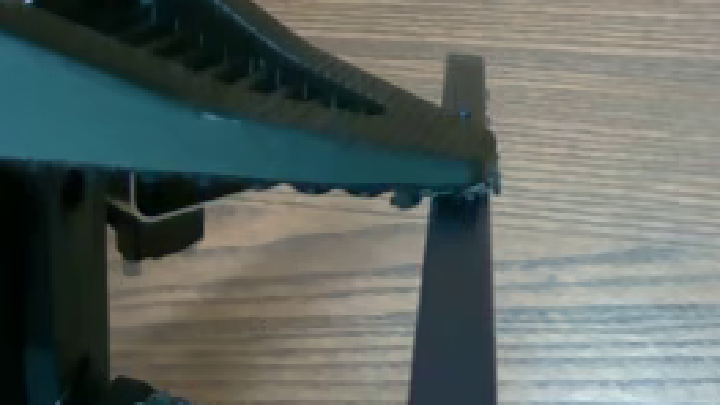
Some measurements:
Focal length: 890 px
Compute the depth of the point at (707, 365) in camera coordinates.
Its depth is about 33.5 centimeters.
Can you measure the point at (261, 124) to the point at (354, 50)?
Roughly 32.6 centimeters in a straight line.
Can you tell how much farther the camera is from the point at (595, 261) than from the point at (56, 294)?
Close to 20.0 centimeters.
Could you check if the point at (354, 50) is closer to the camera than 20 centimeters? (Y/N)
N.
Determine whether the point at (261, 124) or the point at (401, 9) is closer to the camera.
The point at (261, 124), by the look of it.
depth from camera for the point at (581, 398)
Maybe 33.6 centimeters.
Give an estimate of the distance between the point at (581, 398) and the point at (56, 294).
Estimated: 23.2 centimeters.
